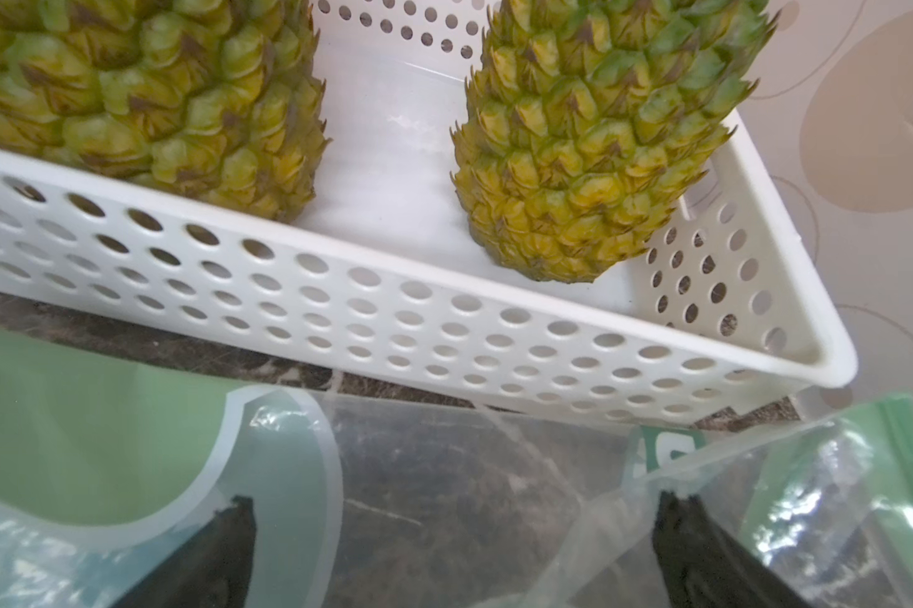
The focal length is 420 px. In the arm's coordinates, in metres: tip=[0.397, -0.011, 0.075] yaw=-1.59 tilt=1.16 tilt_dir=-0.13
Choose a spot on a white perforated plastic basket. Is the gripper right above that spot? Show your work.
White perforated plastic basket: at (312, 304)
Spot straight below the gripper: (413, 569)
Gap right in the picture ≈ -0.045 m
Gap up in the picture ≈ 0.058 m
Picture right, in the arm's axes = (cos(yaw), sin(yaw)) = (cos(-1.59), sin(-1.59)) = (-0.019, -1.000)
Picture up, in the arm's axes = (-sin(yaw), cos(yaw)) = (1.000, -0.019)
Move = gap right × picture right + gap up × picture up = -0.045 × (-0.019, -1.000) + 0.058 × (1.000, -0.019) = (0.059, 0.044) m
New position = tip + move = (0.397, -0.011) + (0.059, 0.044) = (0.456, 0.033) m
Distance to move = √(0.059² + 0.044²) = 0.074 m
Lined up (within 0.02 m)? 0.074 ≥ 0.02, so no
